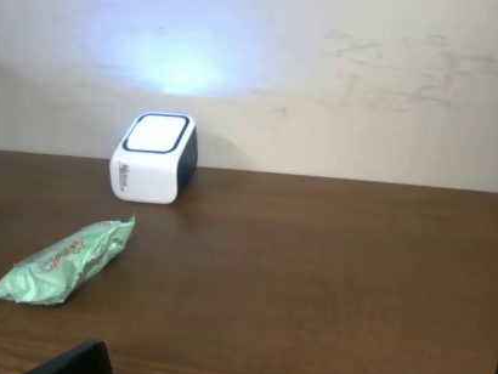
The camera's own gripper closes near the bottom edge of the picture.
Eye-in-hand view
What's the depth to the teal packet located at <41, 279> (cm)?

around 32.4 centimeters

Need the left-right offset of the teal packet located at <41, 279> wrt the fingertips. Answer in cm.

21.6 centimeters to the left

